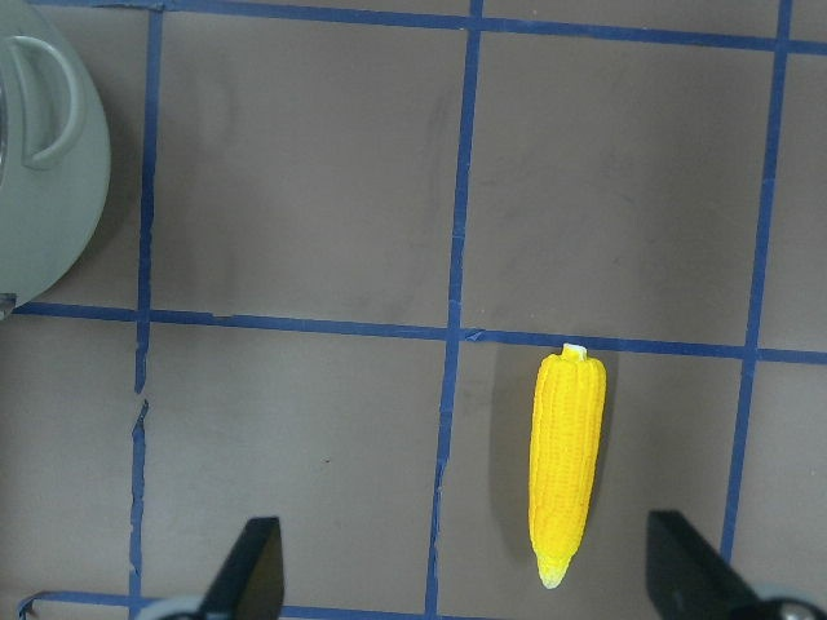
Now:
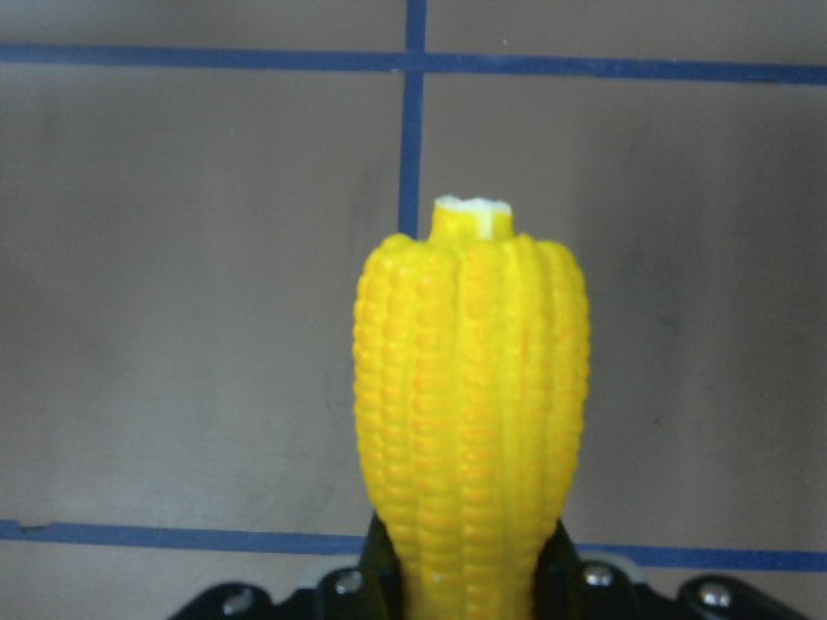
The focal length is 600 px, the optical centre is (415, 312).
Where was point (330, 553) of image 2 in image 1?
[410, 337]
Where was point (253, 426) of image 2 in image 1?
[364, 258]
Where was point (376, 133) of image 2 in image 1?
[448, 70]
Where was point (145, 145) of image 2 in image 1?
[296, 71]
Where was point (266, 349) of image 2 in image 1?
[373, 209]
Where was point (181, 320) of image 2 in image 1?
[319, 189]
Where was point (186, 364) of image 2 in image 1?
[322, 217]
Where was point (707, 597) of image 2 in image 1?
on the gripper
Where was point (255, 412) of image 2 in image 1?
[365, 249]
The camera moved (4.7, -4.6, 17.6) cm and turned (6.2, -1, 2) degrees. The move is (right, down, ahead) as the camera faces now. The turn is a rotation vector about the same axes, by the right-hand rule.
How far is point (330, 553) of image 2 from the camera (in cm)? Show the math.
In image 1: (410, 337)
Lens distortion: small
Without the rotation = (410, 337) rotated by (-6.2, 1, -2) degrees = (423, 403)
Shift in y = 403 - 553 = -150 px
Pixels from centre = 403 - 312 = 91 px
Depth = (focal length × move down - pixels from centre × move ahead) / shift = (600 × (-4.6) - 91 × 17.6) / (-150) = (-2760 - 1601.6) / (-150) = -4361.6 / (-150) = 29.1 cm
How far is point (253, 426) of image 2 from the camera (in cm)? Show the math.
In image 1: (364, 258)
Lens distortion: small
Without the rotation = (364, 258) rotated by (-6.2, 1, -2) degrees = (374, 325)
Shift in x = 374 - 253 = 121 px
Pixels from centre = 374 - 415 = -41 px
Depth = (focal length × move right - pixels from centre × move ahead) / shift = (600 × 4.7 - (-41) × 17.6) / 121 = (2820 - (-721.6)) / 121 = 3541.6 / 121 = 29.3 cm
